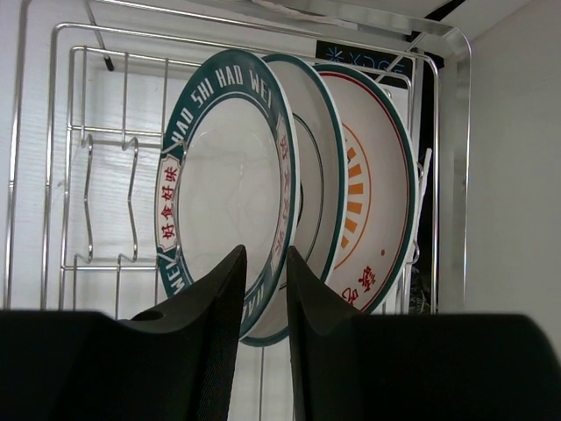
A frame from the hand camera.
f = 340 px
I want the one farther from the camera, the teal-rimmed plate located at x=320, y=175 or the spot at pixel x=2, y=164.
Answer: The spot at pixel x=2, y=164 sits farther back.
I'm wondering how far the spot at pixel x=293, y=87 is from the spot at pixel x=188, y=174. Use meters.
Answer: Around 0.118 meters.
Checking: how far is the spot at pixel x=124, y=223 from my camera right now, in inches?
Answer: Roughly 11.6 inches.
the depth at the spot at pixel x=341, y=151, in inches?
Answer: About 6.1 inches from the camera.
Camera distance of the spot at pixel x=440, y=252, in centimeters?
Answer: It's 39.5 centimeters away.
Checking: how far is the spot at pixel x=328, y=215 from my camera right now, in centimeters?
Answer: I'd estimate 16.4 centimeters.
